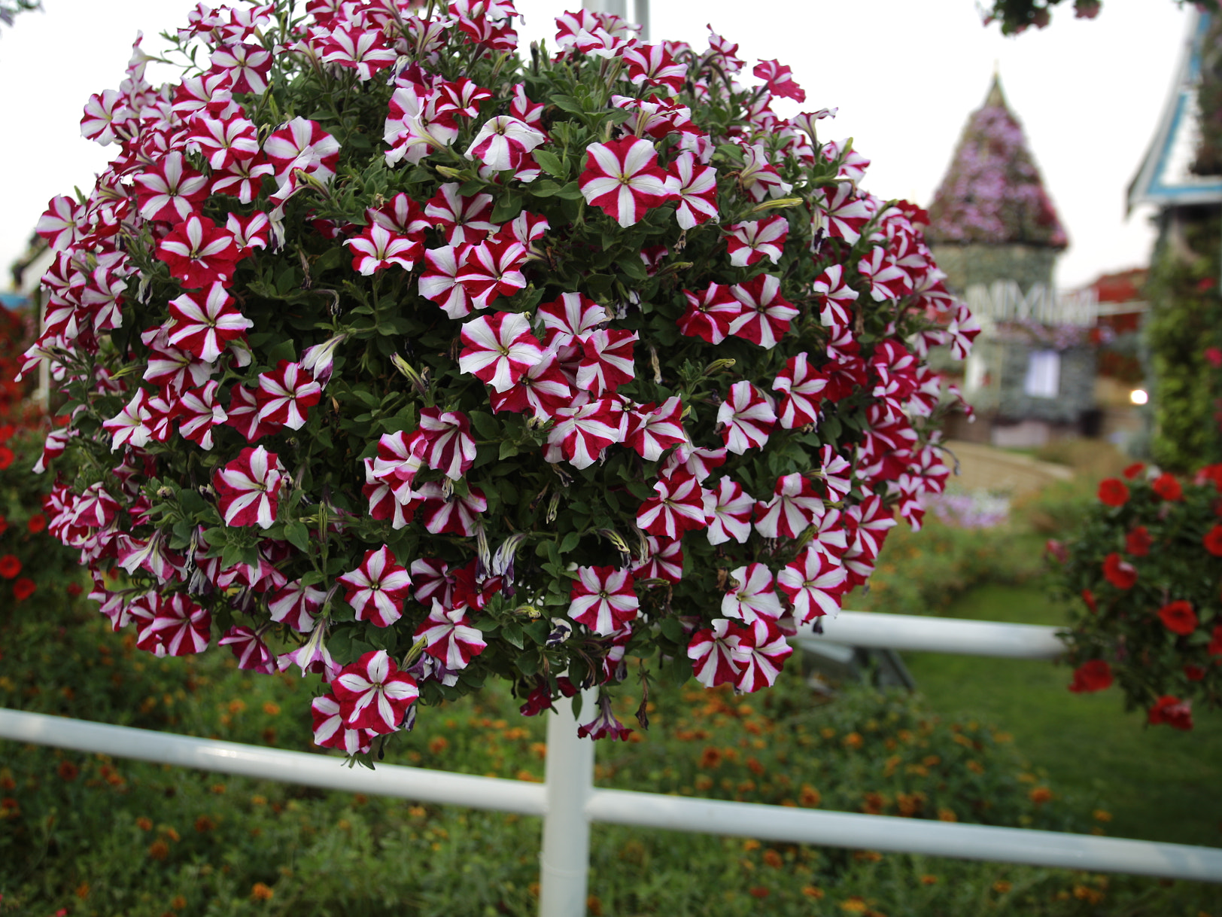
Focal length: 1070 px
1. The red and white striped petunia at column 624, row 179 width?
Around 0.065 meters
